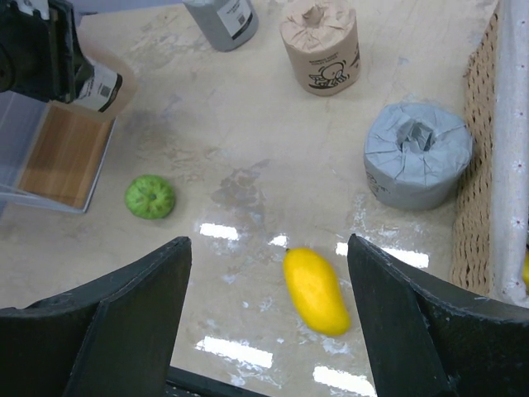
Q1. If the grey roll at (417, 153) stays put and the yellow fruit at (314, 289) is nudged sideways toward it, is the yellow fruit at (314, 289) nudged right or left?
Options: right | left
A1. right

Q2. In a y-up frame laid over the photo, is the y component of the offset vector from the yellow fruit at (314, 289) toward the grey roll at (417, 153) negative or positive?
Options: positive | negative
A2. positive

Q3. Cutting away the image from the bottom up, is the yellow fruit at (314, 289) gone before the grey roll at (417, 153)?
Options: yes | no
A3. yes

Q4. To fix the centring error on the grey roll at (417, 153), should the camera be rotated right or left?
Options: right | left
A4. right

